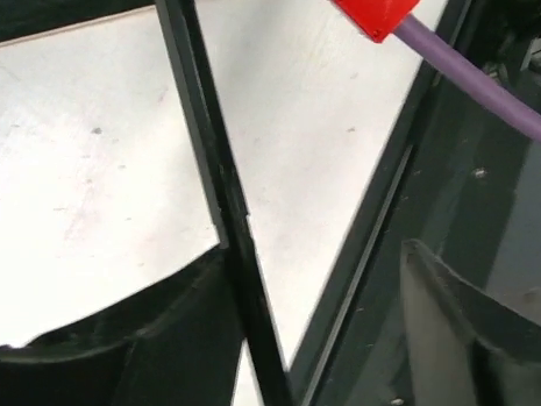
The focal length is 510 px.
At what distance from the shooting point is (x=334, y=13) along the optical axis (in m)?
0.454

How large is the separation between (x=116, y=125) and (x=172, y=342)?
1.121 ft

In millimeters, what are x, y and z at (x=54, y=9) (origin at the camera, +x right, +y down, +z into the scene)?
(-157, -142, 390)

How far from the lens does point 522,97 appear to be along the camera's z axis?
51.4cm

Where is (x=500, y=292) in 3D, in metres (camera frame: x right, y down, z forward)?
(0.242, 0.095, 0.502)

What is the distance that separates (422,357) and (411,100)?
414mm

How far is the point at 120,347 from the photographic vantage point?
0.238 ft

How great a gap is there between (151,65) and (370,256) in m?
0.249

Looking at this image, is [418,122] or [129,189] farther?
[418,122]

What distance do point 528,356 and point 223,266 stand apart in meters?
0.073

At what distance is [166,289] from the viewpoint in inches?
4.08

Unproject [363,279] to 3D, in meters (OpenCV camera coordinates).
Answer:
(0.087, 0.071, 0.460)

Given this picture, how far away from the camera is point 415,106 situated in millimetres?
480

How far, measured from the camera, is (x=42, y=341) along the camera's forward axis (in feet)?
0.286

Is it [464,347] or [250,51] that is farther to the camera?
[250,51]

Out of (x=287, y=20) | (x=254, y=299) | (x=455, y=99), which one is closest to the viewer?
(x=254, y=299)

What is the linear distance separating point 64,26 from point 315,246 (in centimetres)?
26.1

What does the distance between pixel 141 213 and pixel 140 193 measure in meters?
0.015

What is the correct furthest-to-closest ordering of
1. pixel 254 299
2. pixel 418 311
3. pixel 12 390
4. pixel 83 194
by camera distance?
pixel 83 194 > pixel 254 299 > pixel 418 311 > pixel 12 390

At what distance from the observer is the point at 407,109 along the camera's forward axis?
1.566ft

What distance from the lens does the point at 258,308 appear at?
0.128 metres

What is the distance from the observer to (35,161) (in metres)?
0.385
